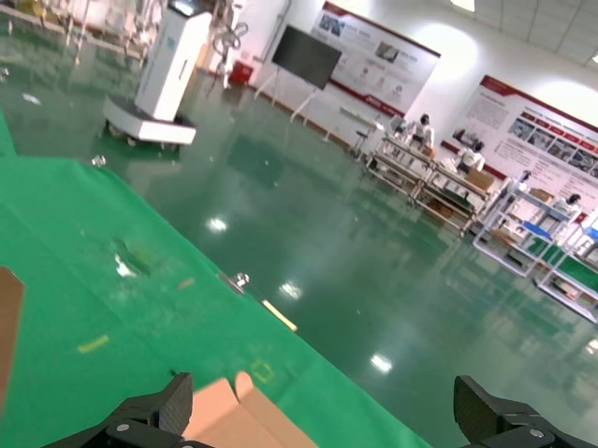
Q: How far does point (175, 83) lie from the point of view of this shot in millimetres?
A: 2831 mm
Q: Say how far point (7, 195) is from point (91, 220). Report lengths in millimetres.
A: 157 mm
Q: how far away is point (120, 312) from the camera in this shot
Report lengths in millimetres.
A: 620 mm
